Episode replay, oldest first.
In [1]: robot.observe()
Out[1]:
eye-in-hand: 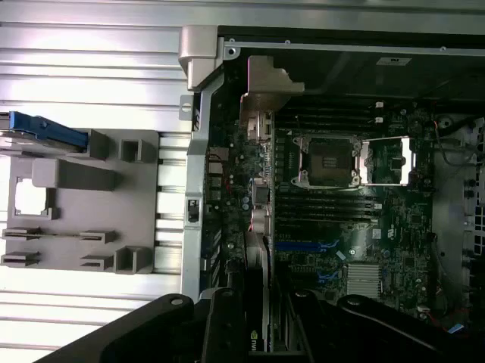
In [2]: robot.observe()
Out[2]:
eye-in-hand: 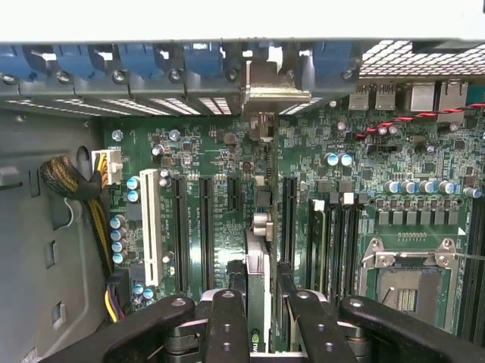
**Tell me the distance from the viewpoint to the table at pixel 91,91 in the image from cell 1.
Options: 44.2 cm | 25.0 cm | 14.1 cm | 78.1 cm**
44.2 cm

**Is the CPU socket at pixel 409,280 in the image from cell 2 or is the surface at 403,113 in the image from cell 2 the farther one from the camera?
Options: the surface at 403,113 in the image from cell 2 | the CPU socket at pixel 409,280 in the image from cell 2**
the CPU socket at pixel 409,280 in the image from cell 2

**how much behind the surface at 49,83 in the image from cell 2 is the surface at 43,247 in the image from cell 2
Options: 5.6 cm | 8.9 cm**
5.6 cm

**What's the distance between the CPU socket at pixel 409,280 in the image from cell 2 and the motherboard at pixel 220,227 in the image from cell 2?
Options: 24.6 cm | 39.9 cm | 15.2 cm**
15.2 cm

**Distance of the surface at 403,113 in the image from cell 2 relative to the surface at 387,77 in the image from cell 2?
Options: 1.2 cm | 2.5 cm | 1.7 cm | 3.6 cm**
3.6 cm

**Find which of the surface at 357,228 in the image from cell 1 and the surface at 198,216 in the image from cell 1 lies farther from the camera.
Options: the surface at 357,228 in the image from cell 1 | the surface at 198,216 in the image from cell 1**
the surface at 357,228 in the image from cell 1

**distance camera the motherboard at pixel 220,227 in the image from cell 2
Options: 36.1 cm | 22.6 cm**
22.6 cm

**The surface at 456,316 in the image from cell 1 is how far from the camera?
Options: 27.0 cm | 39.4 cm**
39.4 cm

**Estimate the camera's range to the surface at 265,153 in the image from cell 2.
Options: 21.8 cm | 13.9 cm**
21.8 cm

